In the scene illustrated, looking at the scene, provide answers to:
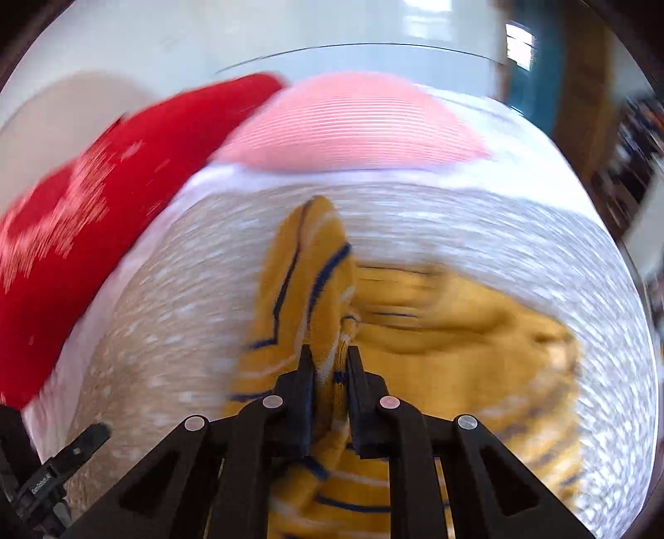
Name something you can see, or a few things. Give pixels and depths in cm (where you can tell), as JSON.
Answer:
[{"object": "cloth", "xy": [477, 332], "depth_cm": 19.1}, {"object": "sweater", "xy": [307, 282]}]

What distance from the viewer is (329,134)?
0.309 meters

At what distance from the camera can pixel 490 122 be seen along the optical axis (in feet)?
1.742

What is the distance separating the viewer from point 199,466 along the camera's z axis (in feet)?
0.159

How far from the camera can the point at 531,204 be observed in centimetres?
29.8

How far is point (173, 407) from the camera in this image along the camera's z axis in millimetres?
192

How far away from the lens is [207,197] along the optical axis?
0.398 metres

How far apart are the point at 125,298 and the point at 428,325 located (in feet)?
1.263

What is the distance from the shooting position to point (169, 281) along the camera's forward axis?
29.2 centimetres

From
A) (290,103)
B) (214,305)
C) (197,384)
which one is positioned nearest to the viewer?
(197,384)

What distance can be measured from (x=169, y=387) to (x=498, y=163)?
62.3 centimetres

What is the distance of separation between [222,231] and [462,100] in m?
0.939

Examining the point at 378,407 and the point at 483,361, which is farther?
the point at 483,361

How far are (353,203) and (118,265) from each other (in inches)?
16.11

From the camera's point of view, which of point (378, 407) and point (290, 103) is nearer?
point (378, 407)

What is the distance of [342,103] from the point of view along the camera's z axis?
0.292 m

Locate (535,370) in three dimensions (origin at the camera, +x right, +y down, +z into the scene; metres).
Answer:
(0.170, 0.072, 0.149)

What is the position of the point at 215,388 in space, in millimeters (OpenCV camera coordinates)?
(-101, 96, 202)
